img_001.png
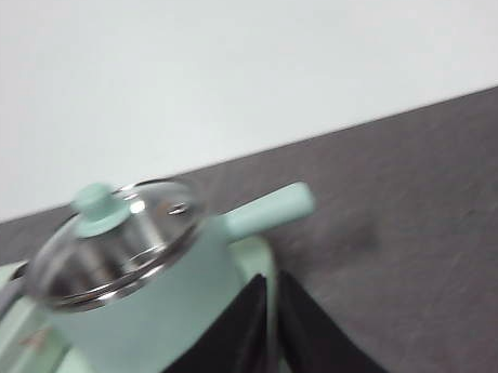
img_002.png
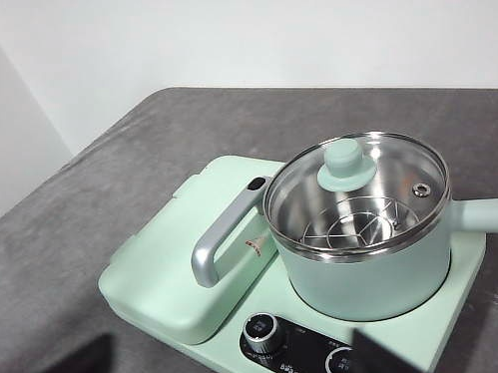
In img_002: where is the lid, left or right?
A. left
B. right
B. right

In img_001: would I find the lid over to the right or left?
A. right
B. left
B. left

